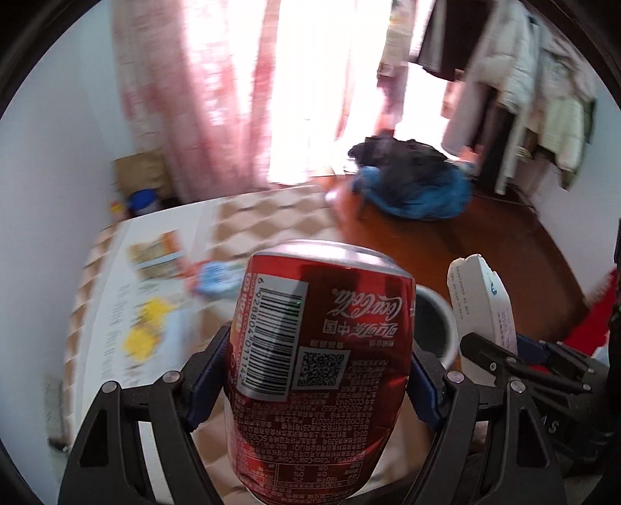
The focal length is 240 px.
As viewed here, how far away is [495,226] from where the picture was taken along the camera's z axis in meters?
1.184

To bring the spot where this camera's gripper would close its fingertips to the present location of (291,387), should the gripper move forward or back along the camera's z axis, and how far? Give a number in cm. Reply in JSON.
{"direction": "back", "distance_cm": 6.1}

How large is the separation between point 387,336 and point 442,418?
1.38 inches

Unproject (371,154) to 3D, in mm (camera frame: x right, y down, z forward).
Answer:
(295, -550, 1079)

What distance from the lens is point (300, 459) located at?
2.59 inches

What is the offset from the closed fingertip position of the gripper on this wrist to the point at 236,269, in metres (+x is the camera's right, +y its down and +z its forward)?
(-0.113, -0.028, 0.213)

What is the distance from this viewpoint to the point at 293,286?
0.071 meters

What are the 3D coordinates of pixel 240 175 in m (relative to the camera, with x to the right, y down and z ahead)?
(-0.334, -0.411, 1.008)

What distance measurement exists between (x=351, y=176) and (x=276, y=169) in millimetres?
469

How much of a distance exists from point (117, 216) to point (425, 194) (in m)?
1.468

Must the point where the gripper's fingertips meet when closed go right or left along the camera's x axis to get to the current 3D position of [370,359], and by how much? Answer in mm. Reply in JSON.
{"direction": "right", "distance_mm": 20}

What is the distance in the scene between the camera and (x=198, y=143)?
29.93 inches

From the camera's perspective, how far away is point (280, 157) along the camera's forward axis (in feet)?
3.416

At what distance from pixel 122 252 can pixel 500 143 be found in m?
1.431

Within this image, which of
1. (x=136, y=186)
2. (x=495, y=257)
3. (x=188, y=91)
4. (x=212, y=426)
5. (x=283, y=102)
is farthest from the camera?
(x=495, y=257)

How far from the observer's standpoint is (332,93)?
2.819 ft

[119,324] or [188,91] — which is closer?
[119,324]

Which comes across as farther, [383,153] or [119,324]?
[383,153]

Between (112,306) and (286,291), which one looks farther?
(112,306)

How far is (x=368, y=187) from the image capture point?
103.8 cm

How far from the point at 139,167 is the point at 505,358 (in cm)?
132.9

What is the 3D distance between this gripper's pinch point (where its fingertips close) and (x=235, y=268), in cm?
24.4

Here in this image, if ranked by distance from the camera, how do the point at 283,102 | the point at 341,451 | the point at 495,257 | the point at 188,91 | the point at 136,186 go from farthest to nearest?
the point at 495,257 > the point at 136,186 > the point at 283,102 > the point at 188,91 > the point at 341,451

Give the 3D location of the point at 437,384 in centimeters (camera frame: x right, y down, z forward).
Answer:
(4.4, 4.3, 6.8)

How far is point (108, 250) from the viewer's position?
0.391 meters

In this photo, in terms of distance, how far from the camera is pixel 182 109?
61.0cm

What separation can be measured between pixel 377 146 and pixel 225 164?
0.724 metres
